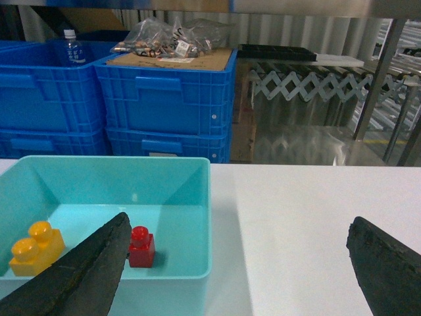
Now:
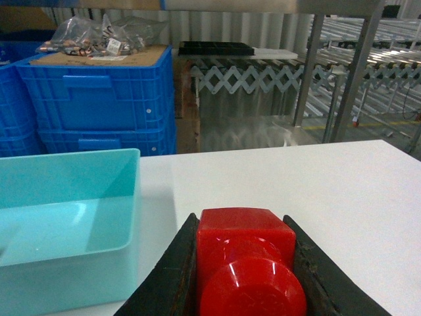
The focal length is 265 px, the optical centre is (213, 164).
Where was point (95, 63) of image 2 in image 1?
[164, 65]
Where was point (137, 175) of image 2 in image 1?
[209, 189]
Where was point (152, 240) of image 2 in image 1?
[217, 259]
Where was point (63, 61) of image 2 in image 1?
[135, 62]
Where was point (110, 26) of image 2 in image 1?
[181, 28]
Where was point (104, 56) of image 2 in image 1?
[172, 58]
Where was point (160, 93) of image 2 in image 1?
[227, 98]
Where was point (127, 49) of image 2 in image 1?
[194, 51]
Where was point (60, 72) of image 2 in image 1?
[133, 73]
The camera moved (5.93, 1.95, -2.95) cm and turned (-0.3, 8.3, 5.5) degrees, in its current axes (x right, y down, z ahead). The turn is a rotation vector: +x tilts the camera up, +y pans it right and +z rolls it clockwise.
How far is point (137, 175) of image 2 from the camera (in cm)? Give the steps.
Match in image 1: (209, 189)
Lens distortion: small
With the camera's turn undone = (209, 189) rotated by (0.3, -8.3, -5.5) degrees = (173, 190)
Disparity in x = 173 - 137 = 36 px
Pixels from centre = 173 - 213 = -40 px
Depth = (focal length * move right - pixels from centre * move ahead) / disparity = (265 * 5.93 - (-40) * (-2.95)) / 36 = (1571.45 - 118) / 36 = 1453.45 / 36 = 40.4 cm
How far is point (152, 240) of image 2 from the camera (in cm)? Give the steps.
Match in image 1: (217, 259)
Lens distortion: small
With the camera's turn undone = (217, 259) rotated by (0.3, -8.3, -5.5) degrees = (188, 259)
Disparity in x = 188 - 152 = 36 px
Pixels from centre = 188 - 213 = -25 px
Depth = (focal length * move right - pixels from centre * move ahead) / disparity = (265 * 5.93 - (-25) * (-2.95)) / 36 = (1571.45 - 73.75) / 36 = 1497.7 / 36 = 41.6 cm
